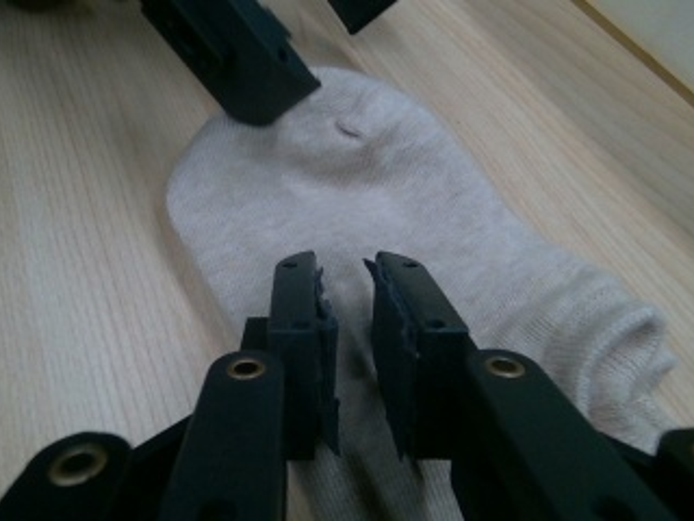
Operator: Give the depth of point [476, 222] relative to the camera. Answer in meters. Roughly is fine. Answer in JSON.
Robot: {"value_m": 0.11}
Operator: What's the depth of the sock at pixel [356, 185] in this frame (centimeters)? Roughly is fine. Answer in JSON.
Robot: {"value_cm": 12}
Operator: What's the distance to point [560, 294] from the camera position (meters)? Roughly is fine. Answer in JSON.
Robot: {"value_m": 0.10}
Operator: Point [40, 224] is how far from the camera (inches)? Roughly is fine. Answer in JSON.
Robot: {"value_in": 5}
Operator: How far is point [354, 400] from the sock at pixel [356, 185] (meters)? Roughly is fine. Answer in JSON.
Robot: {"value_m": 0.05}
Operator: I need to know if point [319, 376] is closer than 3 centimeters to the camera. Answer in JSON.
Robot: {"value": false}
